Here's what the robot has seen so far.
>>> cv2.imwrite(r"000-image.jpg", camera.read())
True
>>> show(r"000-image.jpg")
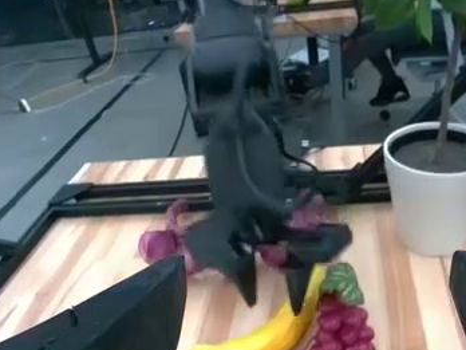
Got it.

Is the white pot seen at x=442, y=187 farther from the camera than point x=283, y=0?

no

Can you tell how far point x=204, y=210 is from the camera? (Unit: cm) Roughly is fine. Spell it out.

seventy-three centimetres

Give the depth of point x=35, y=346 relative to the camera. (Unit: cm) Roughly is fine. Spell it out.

six centimetres

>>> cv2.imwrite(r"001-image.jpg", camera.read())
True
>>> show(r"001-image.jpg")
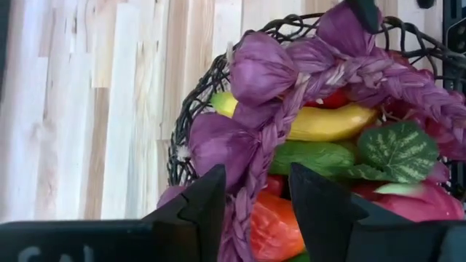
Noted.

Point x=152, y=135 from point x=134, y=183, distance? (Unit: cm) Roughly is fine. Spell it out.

eight centimetres

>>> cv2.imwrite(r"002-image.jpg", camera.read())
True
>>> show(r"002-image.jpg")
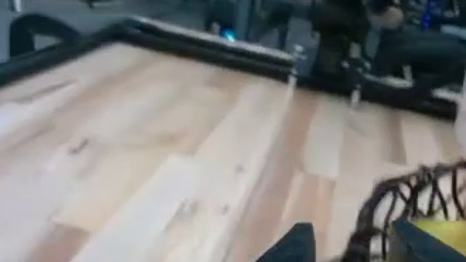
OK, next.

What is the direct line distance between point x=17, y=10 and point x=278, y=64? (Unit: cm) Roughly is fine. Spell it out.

three hundred fifty-one centimetres

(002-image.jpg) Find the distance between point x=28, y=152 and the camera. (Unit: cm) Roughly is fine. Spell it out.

forty-seven centimetres

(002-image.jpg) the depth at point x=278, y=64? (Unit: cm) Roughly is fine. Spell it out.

eighty-one centimetres

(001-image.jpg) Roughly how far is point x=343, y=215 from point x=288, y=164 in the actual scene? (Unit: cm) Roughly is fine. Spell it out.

eighteen centimetres

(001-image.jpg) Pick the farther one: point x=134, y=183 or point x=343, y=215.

point x=134, y=183

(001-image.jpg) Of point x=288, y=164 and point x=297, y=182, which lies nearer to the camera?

point x=297, y=182

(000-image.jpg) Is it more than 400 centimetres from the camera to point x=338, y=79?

no

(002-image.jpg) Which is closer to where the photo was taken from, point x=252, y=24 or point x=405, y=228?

point x=405, y=228

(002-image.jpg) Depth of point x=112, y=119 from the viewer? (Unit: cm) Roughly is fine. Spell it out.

fifty-five centimetres

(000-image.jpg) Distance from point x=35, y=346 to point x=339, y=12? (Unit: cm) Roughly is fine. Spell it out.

one hundred eighty-one centimetres

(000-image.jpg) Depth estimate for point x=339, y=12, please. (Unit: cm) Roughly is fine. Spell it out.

one hundred sixty-nine centimetres

